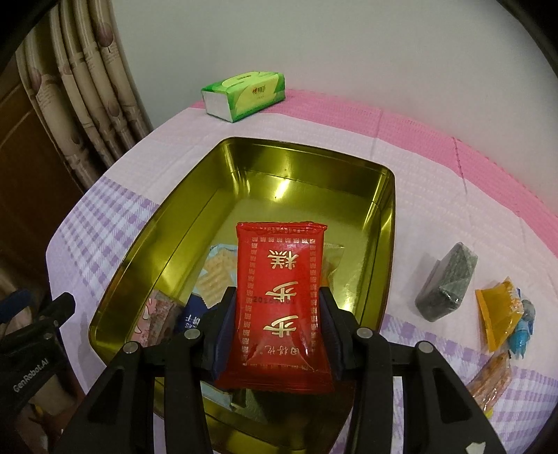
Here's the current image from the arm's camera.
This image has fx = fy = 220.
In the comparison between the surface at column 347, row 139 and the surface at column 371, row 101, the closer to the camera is the surface at column 347, row 139.
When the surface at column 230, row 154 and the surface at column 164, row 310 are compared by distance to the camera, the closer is the surface at column 164, row 310.
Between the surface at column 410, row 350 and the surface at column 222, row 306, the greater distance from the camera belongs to the surface at column 222, row 306.
